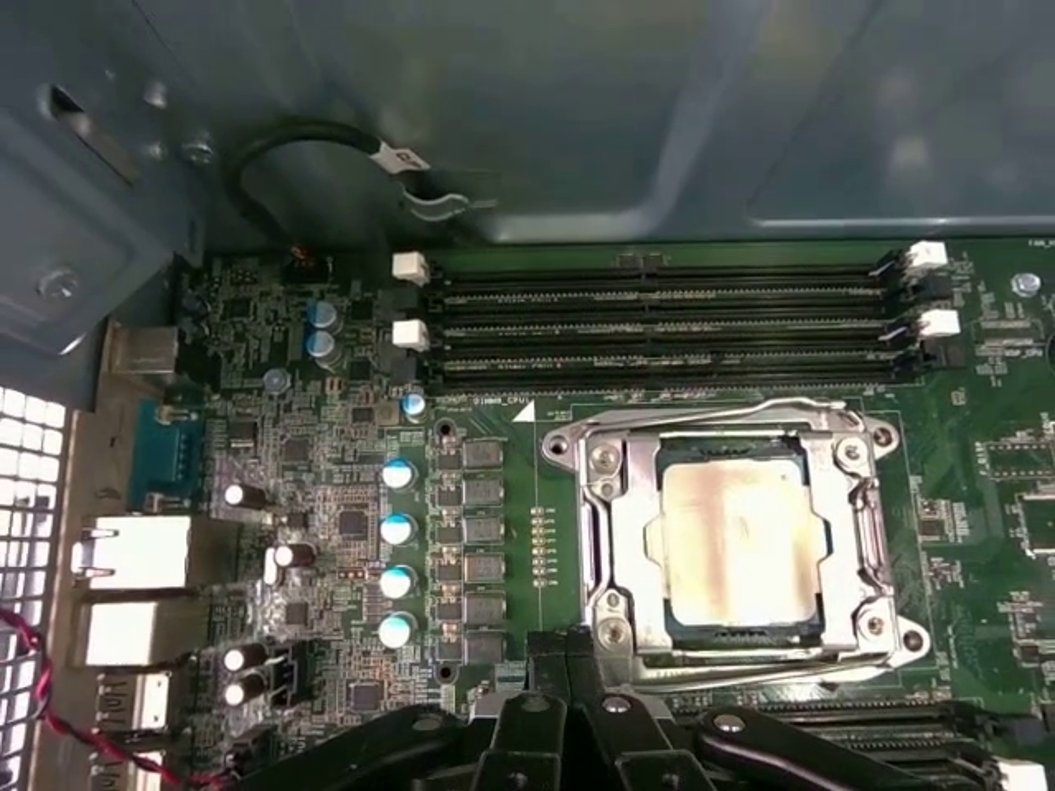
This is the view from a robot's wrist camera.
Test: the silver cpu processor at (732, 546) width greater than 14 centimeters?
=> Nope
